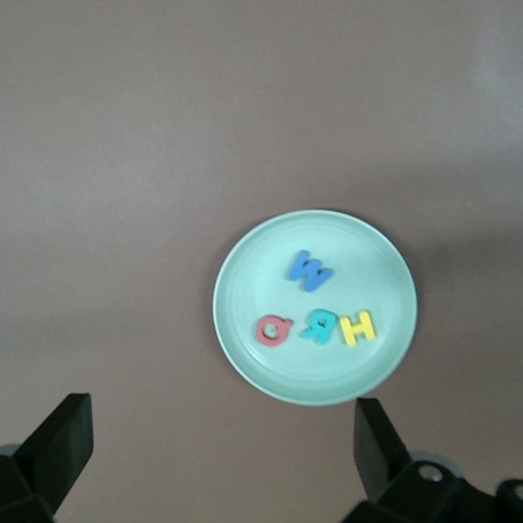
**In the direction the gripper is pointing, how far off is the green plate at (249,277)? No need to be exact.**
Something like 30 cm.

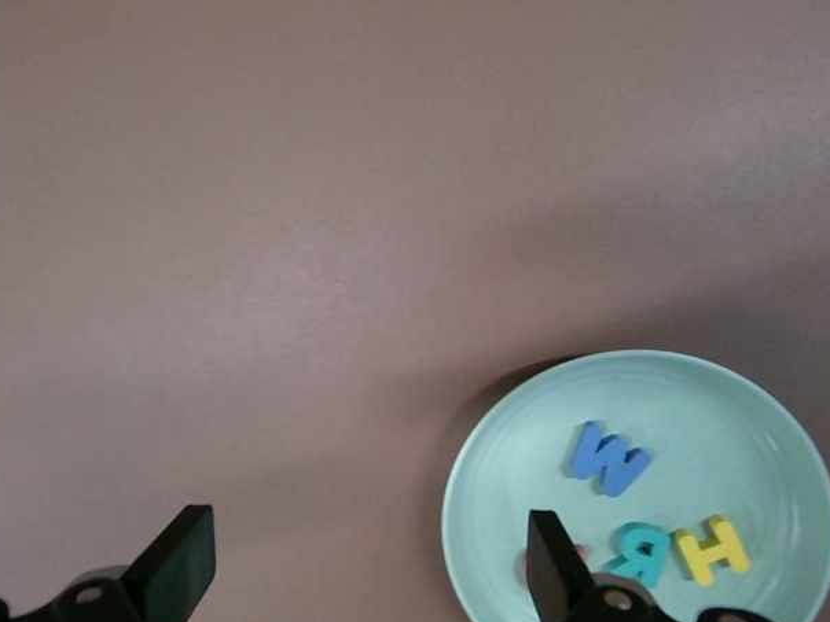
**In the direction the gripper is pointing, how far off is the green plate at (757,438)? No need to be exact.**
Something like 12 cm.

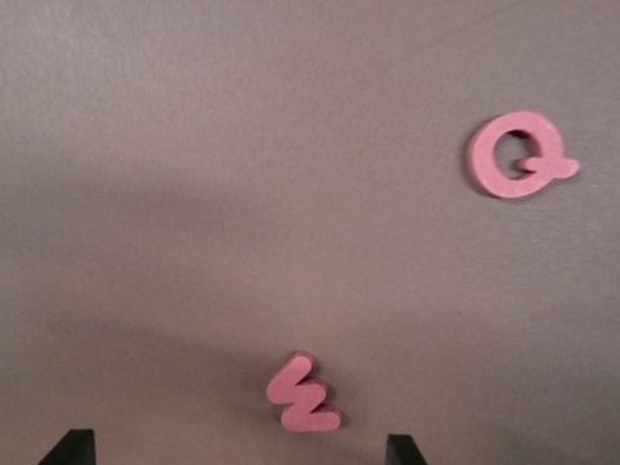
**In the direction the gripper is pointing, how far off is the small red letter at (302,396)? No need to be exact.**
Something like 5 cm.

